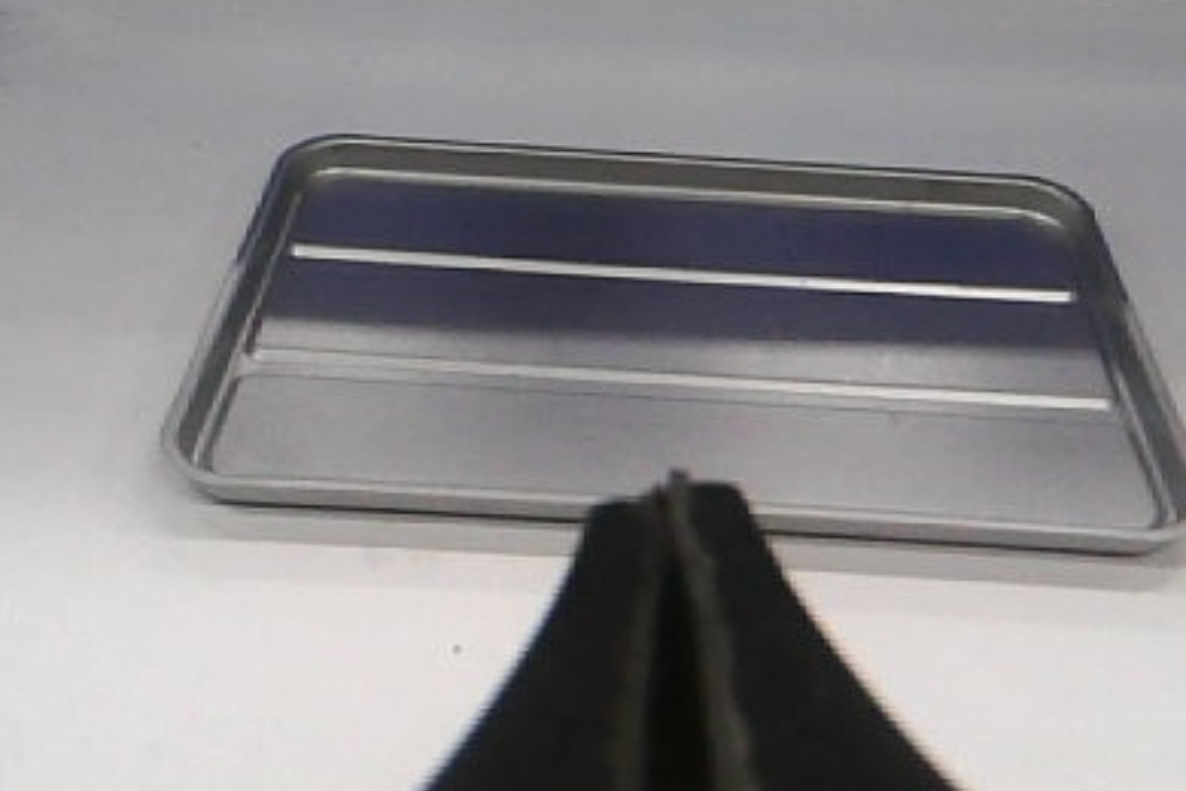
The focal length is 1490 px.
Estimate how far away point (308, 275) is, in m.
0.402
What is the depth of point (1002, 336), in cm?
39.9
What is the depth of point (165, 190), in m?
0.436
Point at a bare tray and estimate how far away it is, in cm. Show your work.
Position in the image: (223, 381)
Endpoints: (214, 315), (1158, 372)
Size in pixels = sqrt((1158 - 214)^2 + (372 - 315)^2) = 946 px
Actual size: about 24.0 cm
Distance from the camera = focal length * actual size / size in pixels = 1490 * 24.0 / 946 = 37.8 cm
